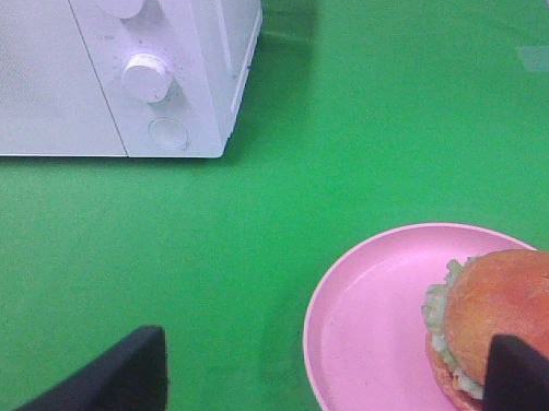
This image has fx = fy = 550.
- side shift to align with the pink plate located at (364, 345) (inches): right by 1.1
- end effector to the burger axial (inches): 5.7
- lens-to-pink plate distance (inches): 15.4
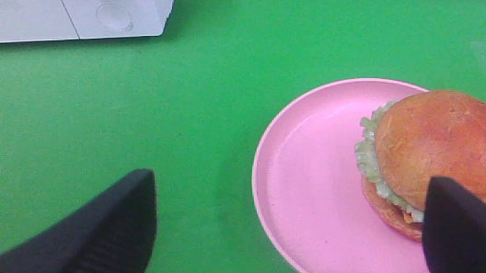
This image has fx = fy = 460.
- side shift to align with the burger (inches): right by 4.0
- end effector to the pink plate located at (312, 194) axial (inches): 9.2
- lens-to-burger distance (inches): 12.3
